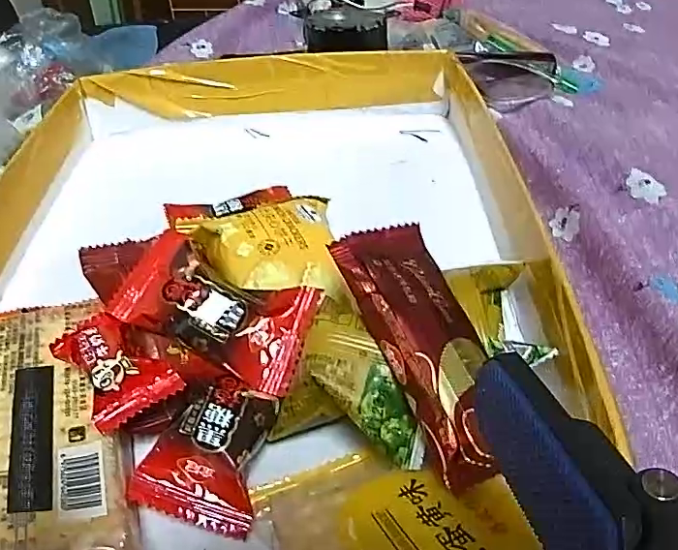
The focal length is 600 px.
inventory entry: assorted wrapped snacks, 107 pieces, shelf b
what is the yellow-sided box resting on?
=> it's sitting on a purple cloth with a flower pattern.
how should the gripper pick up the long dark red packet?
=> grip it gently around the middle so whatever is inside doesn't get crushed.
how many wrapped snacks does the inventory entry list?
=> 107 pieces
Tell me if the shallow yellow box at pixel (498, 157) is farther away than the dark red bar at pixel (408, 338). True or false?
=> True.
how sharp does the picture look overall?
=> a bit soft and grainy
